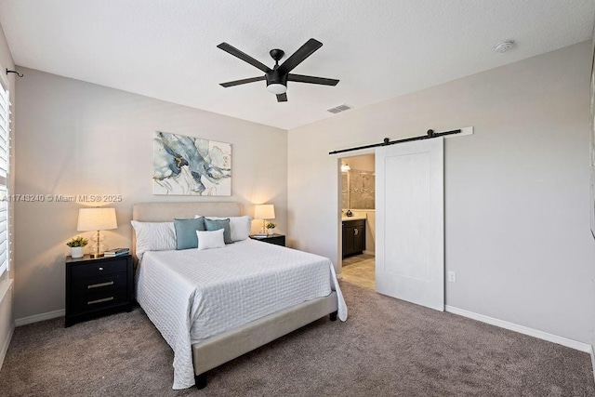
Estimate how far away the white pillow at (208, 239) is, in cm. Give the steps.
Edge pixels: (197, 240), (224, 238)
Real size ≈ 33.6 cm
Size in pixels = √((224 - 197)² + (240 - 238)²) = 27 px
Focal length ≈ 270 px
Distance from the camera = focal length × real size / size in pixels = 270 × 33.6 / 27 = 336.0 cm
